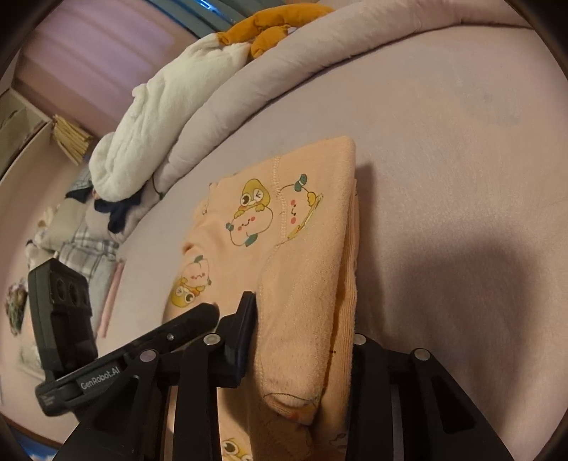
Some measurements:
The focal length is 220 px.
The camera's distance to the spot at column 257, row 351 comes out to 7.6 cm.
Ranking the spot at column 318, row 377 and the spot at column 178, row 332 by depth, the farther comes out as the spot at column 178, row 332.
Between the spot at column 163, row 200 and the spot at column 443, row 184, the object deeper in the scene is the spot at column 163, row 200.
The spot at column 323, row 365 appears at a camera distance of 6.6 cm.
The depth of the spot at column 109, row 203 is 53.4 cm.
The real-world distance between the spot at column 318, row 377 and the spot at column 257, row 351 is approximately 2.5 cm.
